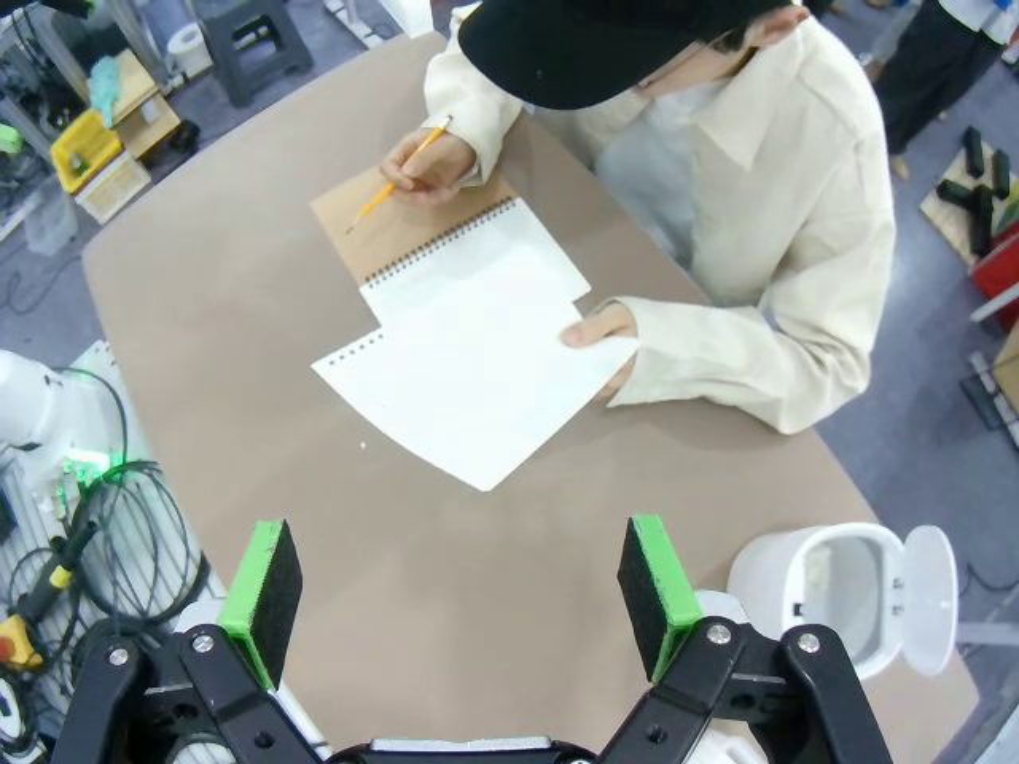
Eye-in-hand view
(1) To reach the basket @ (118, 183) from the image centre, should the gripper move towards or away from the image's left edge?
Solution: Towards
(2) Suppose two grippers wait at opposite side edges of the image. Which one, right or left, has the longer reach to the basket @ (118, 183)?
Solution: Right
